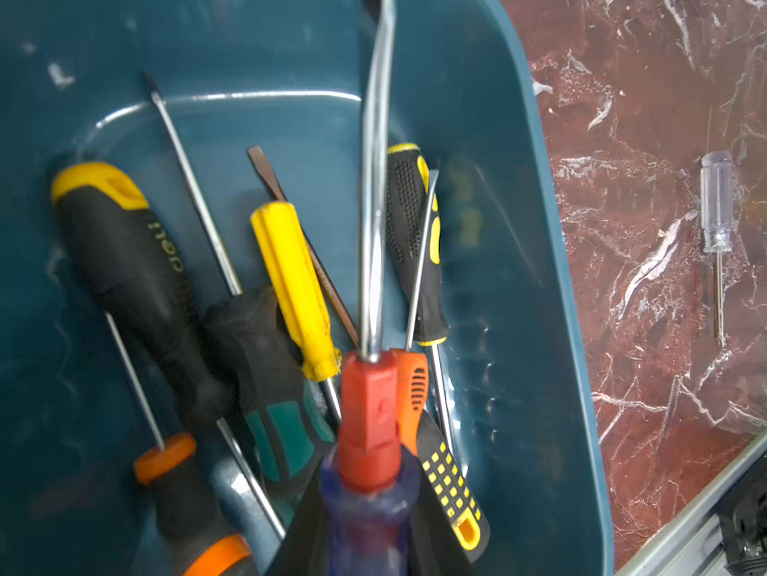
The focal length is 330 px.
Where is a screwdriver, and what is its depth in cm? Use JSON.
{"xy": [718, 160], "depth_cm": 25.7}
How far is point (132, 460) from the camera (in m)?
0.113
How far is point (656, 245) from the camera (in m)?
0.243
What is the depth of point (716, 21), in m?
0.279
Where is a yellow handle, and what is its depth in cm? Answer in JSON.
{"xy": [279, 233], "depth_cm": 12.1}
